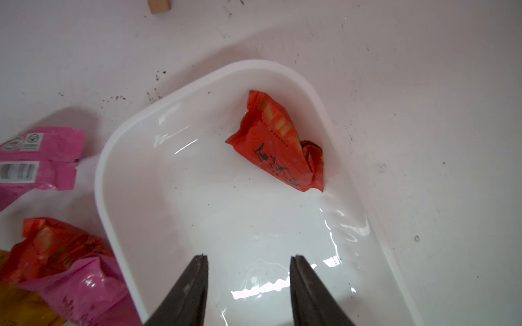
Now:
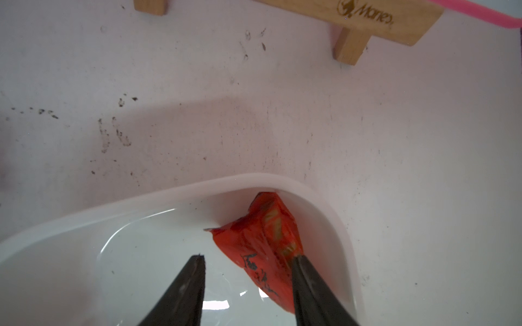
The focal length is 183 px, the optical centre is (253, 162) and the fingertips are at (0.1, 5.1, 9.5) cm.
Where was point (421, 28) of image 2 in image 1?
out of view
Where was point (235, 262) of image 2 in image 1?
[253, 162]
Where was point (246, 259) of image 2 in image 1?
[258, 152]
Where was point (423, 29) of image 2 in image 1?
out of view
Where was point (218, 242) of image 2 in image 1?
[238, 150]
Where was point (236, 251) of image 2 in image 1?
[251, 150]
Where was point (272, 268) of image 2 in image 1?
[277, 151]
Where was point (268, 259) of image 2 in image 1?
[272, 143]
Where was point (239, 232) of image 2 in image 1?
[248, 132]
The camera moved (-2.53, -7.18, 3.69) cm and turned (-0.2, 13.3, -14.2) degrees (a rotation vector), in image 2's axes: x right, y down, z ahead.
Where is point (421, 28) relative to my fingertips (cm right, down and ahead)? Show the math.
In image 1: out of view, so can't triangulate
Depth ≈ 11.2 cm
Right of the camera ≈ 10.3 cm
Down from the camera ≈ -7.7 cm
Offset = (right, down, depth) - fingertips = (10.3, -7.7, 11.2) - (0.1, 5.1, 9.5) = (10.2, -12.8, 1.7) cm
Between the fingers? no
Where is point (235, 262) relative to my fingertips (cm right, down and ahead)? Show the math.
In image 1: (253, 162)
Lens distortion: small
With the camera's turn undone = (253, 162) rotated by (0.2, -13.3, 14.2) degrees = (210, 156)
Disparity in y = 156 - 262 = -106 px
Pixels from centre = 156 - 162 = -6 px
Depth = (focal length * move down - pixels from centre * move ahead) / disparity = (183 * (-7.18) - (-6) * 3.69) / (-106) = (-1313.94 - (-22.14)) / (-106) = -1291.8 / (-106) = 12.2 cm
Right of the camera ≈ -1.2 cm
Down from the camera ≈ 6.2 cm
Offset = (right, down, depth) - fingertips = (-1.2, 6.2, 12.2) - (0.1, 5.1, 9.5) = (-1.3, 1.1, 2.7) cm
Between the fingers? no
